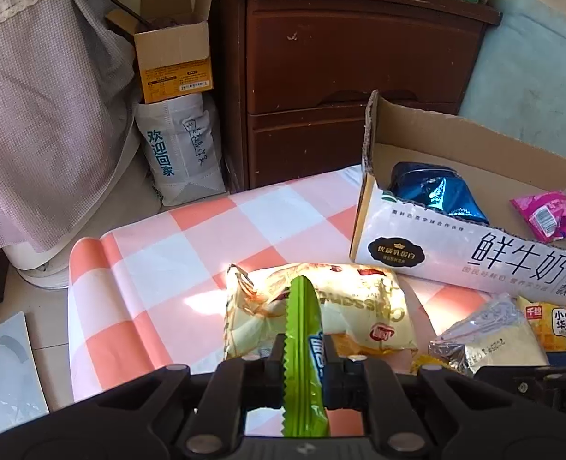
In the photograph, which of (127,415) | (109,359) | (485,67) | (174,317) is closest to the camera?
(127,415)

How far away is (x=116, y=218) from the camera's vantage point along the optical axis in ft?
2.025

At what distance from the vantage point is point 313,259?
268 mm

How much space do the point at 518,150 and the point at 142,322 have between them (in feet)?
1.395

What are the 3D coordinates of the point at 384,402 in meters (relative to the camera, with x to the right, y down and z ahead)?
(0.023, 0.040, 0.070)

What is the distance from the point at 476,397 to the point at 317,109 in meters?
0.522

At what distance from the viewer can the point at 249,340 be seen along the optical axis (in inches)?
7.03

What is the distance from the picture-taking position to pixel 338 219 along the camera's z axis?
301 mm

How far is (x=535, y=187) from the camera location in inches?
13.76

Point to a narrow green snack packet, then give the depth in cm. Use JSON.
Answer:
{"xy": [303, 320], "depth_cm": 12.2}

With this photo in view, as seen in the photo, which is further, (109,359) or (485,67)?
(485,67)

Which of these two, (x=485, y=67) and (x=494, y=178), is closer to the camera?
(x=494, y=178)

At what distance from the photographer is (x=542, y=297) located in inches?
8.89

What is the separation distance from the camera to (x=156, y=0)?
2.060 ft

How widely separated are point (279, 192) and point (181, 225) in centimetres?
9.6

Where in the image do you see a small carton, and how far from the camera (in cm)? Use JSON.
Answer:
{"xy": [171, 62], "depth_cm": 50.2}

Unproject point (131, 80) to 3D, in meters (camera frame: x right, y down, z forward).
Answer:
(-0.272, -0.270, 0.532)

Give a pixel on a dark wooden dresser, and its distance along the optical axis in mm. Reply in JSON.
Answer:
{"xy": [356, 67], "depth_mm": 494}

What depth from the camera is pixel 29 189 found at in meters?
0.422

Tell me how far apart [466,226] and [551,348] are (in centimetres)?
12.4
